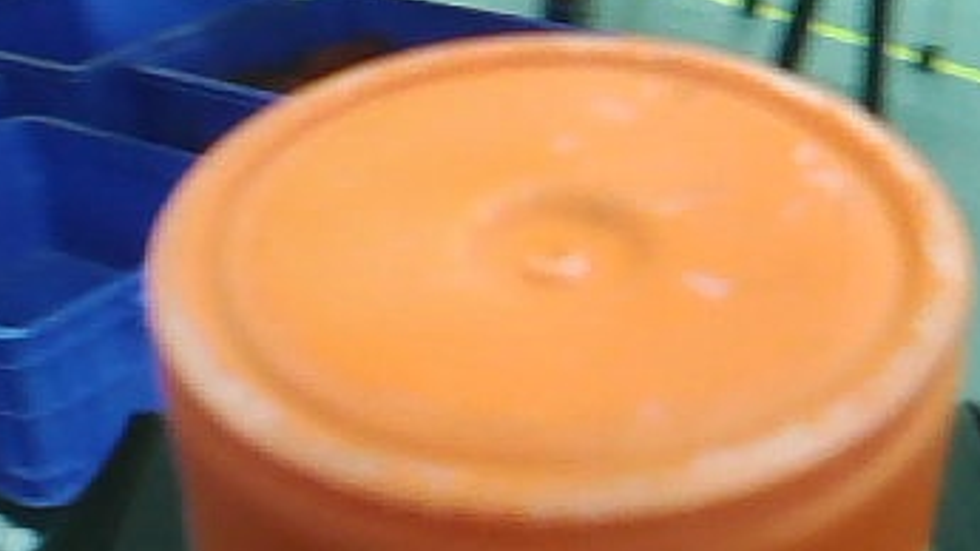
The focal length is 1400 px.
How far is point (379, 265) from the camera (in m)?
0.08
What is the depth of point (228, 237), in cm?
8.4
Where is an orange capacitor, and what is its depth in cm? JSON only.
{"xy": [561, 424], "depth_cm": 7.1}
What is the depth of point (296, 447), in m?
0.07
